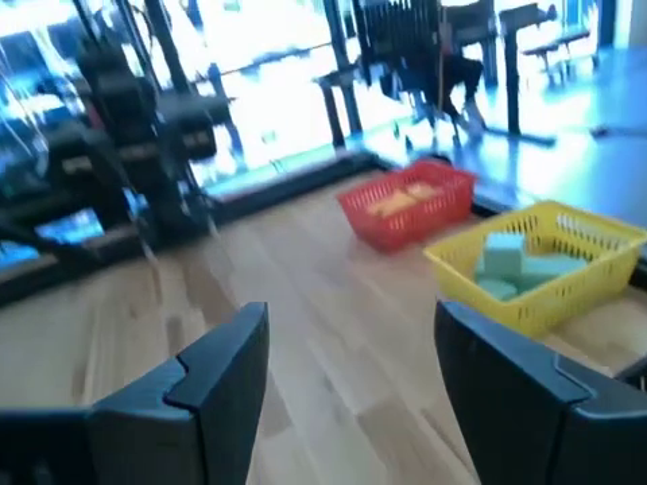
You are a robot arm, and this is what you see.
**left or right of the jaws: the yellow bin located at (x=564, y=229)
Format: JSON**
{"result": "right"}

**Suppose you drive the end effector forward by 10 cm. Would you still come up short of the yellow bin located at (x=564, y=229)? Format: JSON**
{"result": true}

